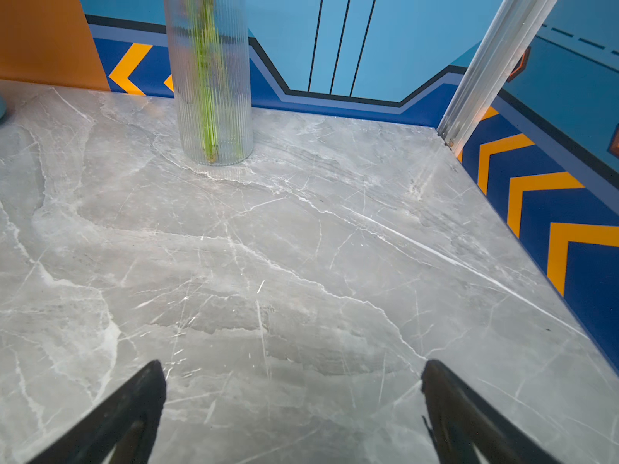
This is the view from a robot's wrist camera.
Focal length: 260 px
### gripper cam: up or down to line up with the vase near (205, 24)?
up

### The vase near (205, 24), left of the hand or right of it?
left

### Estimate how much forward motion is left before the fingertips come level with the vase near (205, 24). I need it in cm. Roughly is fine.
23 centimetres

